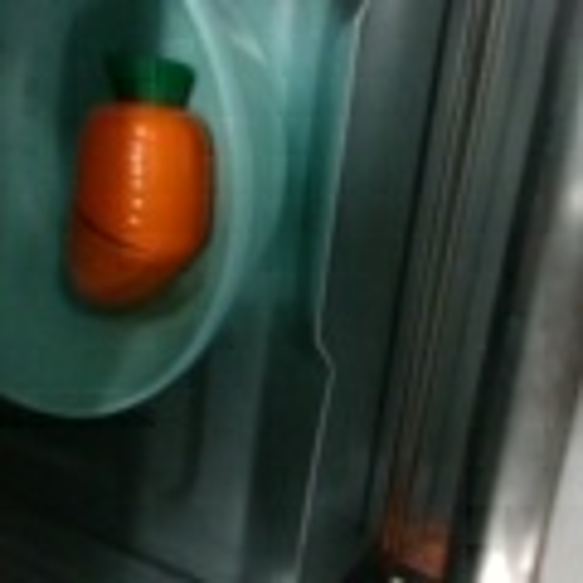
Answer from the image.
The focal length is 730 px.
Give the 3D distance separating the spot at [114, 255] and the spot at [55, 293]. (Unit: cm) Just the number.

3.0

how far away is the spot at [313, 177] from the camera in this shot
(Unit: cm) Just the number.

19.3

I need to know: is the spot at [400, 531] nearer the camera than the spot at [143, 366] is? Return a boolean.

false

Using depth, how far is the spot at [133, 352] from the spot at [400, 531] in cm? Just the number.

13.4

Depth to the spot at [133, 352], please. (Unit: cm) Just the number.

19.8

What is the depth value of the spot at [114, 255] in cm? Just the number.

19.6

